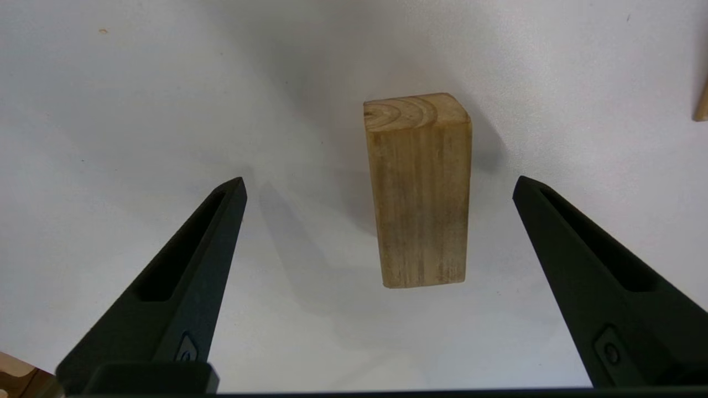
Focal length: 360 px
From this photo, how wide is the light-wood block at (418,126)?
about 2.9 centimetres
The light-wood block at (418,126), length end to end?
about 6.5 centimetres
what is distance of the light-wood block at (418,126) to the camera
about 9.8 centimetres
